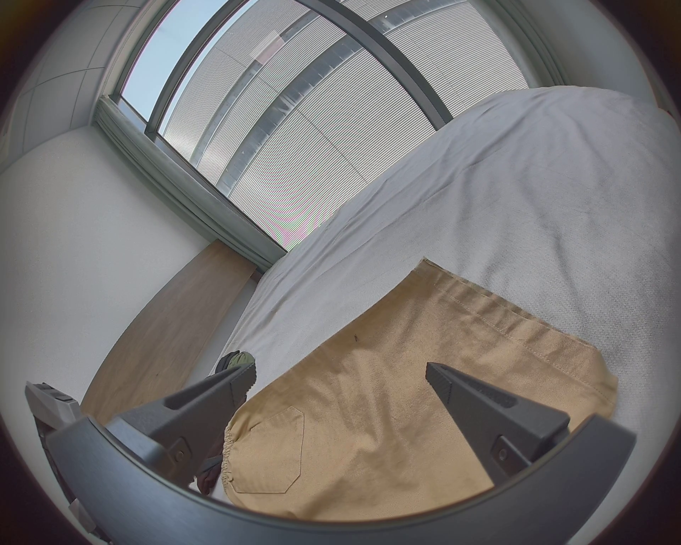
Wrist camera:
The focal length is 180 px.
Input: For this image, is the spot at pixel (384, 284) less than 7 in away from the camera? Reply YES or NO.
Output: NO
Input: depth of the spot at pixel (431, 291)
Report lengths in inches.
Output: 8 in
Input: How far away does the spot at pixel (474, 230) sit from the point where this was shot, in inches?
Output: 9 in
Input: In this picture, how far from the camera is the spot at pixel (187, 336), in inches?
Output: 30 in
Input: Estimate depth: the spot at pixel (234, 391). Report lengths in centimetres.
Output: 7 cm
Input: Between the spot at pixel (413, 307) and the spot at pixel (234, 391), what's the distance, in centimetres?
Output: 19 cm
